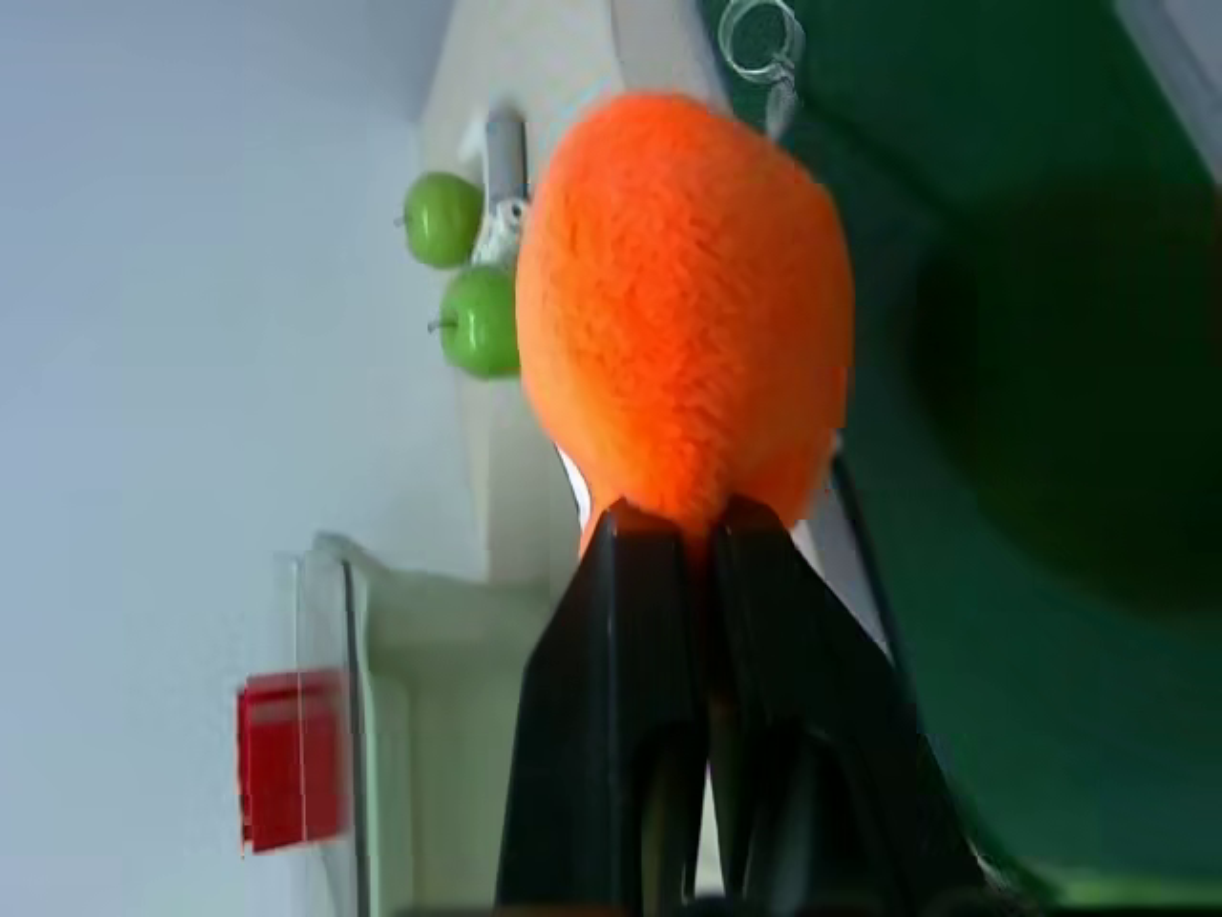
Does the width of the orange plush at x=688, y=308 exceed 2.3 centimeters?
Yep.
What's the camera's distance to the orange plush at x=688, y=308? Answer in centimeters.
8.5 centimeters.
